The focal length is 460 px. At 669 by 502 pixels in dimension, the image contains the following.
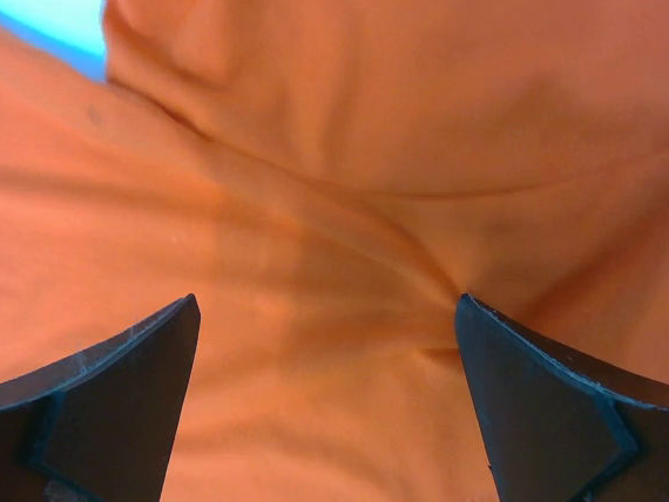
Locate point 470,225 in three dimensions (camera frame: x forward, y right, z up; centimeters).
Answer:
(15.0, 4.4, 0.8)

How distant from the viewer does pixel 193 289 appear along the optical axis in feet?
0.63

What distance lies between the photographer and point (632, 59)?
0.13 metres

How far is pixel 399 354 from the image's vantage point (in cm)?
16.5

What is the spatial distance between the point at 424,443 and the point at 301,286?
0.238ft

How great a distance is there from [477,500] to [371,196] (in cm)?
11.4

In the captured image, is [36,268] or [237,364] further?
[36,268]

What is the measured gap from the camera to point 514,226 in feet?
0.47

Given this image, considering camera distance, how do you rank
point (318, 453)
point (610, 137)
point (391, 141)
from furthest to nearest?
point (318, 453), point (391, 141), point (610, 137)

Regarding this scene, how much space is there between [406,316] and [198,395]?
10.1cm

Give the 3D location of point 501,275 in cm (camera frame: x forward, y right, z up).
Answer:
(14.8, 5.4, -0.8)

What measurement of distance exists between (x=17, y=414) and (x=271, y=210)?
0.12m

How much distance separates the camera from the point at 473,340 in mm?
134

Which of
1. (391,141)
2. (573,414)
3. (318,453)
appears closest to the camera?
(573,414)

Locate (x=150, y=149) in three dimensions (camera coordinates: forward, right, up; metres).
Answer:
(0.189, -0.076, 0.042)

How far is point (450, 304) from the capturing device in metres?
0.16

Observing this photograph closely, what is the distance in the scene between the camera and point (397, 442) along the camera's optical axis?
0.558 feet

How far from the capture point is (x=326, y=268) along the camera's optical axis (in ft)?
0.56

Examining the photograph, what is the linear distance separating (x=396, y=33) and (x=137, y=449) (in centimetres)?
14.0

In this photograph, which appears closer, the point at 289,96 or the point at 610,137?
the point at 610,137

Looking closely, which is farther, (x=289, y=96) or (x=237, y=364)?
(x=237, y=364)

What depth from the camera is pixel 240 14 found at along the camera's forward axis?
0.542ft

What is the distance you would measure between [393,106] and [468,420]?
4.37 inches
